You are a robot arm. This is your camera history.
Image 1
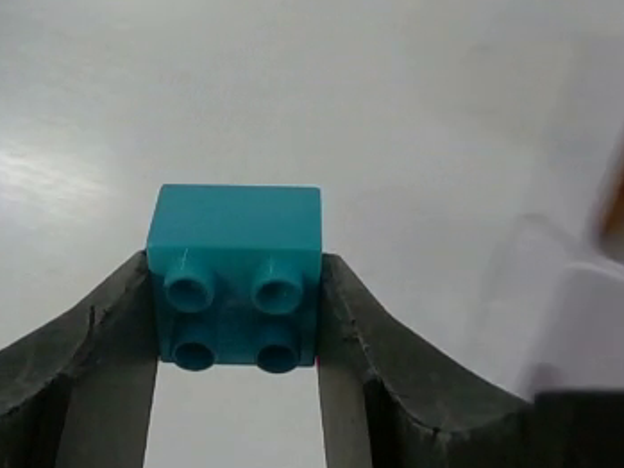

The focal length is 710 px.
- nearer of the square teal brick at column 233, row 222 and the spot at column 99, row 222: The square teal brick at column 233, row 222.
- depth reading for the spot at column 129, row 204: 35 centimetres.
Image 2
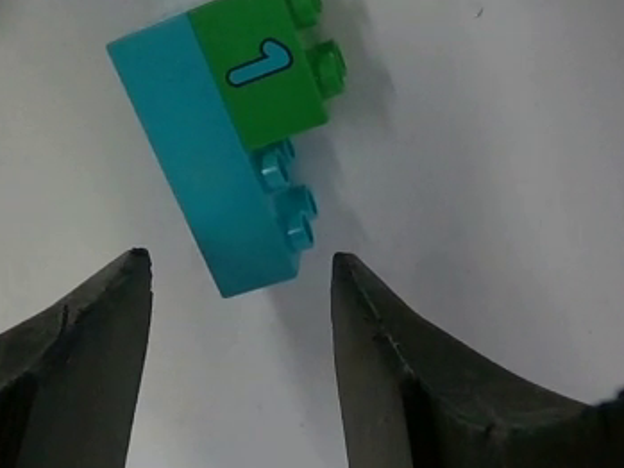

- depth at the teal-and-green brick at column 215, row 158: 15 centimetres.
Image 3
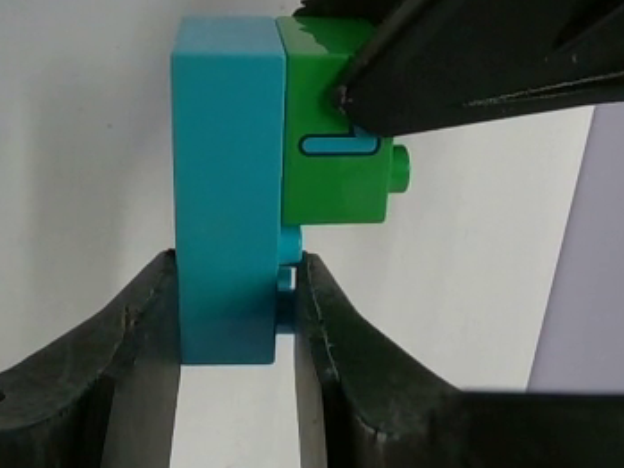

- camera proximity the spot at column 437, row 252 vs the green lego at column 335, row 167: The green lego at column 335, row 167.
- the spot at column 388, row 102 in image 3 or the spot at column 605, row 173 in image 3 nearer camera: The spot at column 388, row 102 in image 3.
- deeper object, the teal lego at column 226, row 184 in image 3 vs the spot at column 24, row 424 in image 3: The teal lego at column 226, row 184 in image 3.
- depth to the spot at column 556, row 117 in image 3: 53 centimetres.
